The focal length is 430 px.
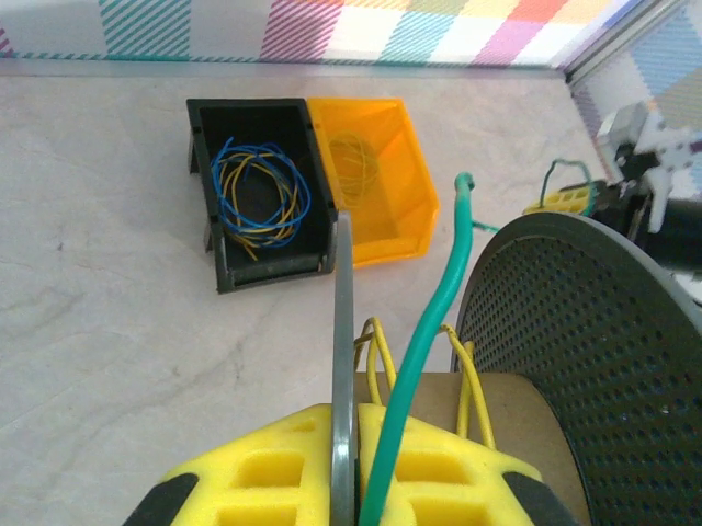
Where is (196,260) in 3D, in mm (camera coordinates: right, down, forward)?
(-151, -4, 440)

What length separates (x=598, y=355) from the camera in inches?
4.09

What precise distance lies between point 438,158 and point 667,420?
55.0 cm

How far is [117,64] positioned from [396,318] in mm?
433

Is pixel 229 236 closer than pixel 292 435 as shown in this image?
No

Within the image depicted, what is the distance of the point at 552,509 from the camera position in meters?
0.05

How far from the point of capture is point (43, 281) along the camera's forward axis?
0.39m

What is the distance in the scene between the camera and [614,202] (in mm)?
325

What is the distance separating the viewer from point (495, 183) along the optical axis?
2.051ft

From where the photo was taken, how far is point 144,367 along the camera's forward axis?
0.39 metres

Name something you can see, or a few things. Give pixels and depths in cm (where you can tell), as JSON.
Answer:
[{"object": "cardboard core", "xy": [516, 407], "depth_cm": 12.6}, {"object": "green cable", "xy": [433, 318]}]

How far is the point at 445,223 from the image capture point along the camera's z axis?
0.57m

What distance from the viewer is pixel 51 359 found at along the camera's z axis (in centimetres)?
37.0

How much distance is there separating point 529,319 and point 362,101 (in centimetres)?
39.7

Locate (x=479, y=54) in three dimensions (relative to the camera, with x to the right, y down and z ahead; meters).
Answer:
(0.216, -0.336, 0.683)

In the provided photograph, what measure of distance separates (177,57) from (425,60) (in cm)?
36.1

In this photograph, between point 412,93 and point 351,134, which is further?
point 412,93

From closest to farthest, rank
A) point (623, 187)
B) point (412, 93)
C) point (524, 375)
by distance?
1. point (524, 375)
2. point (623, 187)
3. point (412, 93)
